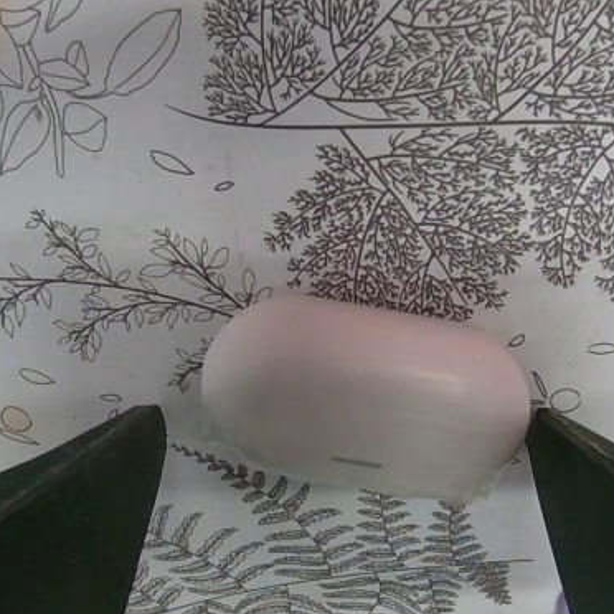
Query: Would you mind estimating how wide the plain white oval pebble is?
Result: 3.7 cm
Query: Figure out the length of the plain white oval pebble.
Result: 6.8 cm
